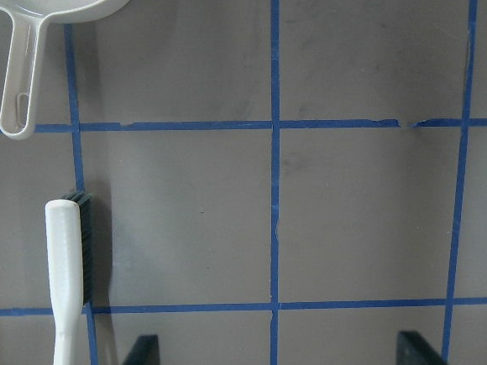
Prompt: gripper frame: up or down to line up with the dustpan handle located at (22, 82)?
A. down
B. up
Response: B.

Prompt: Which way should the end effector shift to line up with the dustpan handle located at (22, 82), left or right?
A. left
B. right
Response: A.

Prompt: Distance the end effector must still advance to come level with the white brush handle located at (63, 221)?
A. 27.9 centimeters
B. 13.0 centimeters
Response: A.

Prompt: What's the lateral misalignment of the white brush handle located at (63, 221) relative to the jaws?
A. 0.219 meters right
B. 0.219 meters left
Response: B.

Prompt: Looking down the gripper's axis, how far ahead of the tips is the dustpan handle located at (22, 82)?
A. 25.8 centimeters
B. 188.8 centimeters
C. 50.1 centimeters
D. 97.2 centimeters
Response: A.

